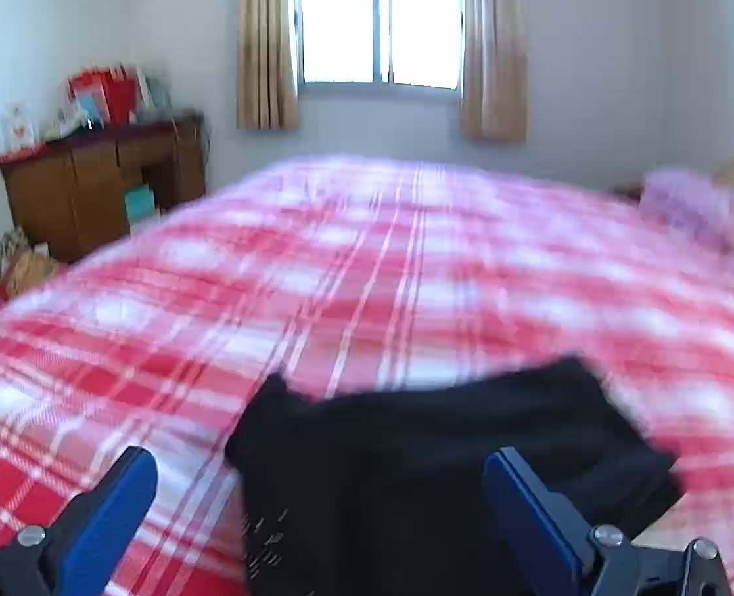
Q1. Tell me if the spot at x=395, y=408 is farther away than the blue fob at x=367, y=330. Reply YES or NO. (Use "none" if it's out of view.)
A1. none

